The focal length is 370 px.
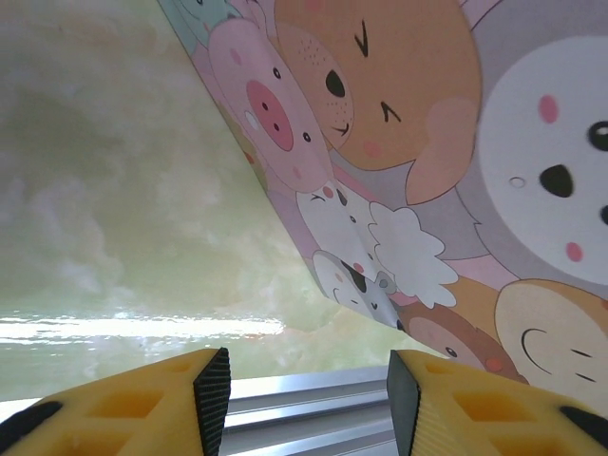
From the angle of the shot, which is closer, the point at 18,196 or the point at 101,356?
the point at 18,196

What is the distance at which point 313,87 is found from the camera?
0.106m

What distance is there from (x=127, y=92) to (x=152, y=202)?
0.045m

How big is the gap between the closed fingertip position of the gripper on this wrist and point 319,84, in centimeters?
7.0

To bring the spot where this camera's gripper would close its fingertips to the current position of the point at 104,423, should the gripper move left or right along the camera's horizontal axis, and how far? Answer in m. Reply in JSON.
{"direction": "left", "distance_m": 0.033}

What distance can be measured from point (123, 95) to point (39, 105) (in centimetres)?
2.8

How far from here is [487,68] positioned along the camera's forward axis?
0.065 m

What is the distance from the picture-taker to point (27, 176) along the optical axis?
5.24 inches

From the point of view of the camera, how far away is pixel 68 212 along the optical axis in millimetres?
142

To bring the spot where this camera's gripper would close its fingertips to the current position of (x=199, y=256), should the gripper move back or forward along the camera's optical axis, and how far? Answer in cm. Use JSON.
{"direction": "forward", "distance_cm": 7.8}

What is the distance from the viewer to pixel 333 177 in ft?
0.417

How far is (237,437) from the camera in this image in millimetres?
200

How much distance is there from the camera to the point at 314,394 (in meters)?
0.224

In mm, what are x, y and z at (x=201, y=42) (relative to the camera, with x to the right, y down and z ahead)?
(-39, -70, 140)

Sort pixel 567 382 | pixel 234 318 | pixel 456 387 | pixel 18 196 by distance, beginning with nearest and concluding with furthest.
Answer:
pixel 456 387 < pixel 567 382 < pixel 18 196 < pixel 234 318

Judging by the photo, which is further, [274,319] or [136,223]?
[274,319]

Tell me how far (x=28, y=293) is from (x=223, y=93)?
0.352ft

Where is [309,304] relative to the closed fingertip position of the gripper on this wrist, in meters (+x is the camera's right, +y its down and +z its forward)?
(0.002, 0.014, 0.117)

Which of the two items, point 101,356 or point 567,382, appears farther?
point 101,356

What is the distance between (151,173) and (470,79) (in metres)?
0.129

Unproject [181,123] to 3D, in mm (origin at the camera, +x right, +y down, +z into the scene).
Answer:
(-53, -45, 160)

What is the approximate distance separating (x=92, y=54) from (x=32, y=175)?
50mm

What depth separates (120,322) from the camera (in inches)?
6.22

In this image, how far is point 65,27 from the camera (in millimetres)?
133

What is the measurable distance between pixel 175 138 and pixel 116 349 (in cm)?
9.4

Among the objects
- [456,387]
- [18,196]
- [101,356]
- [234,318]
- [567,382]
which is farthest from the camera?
[234,318]

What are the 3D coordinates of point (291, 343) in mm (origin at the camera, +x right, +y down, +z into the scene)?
(-7, 65, 210)
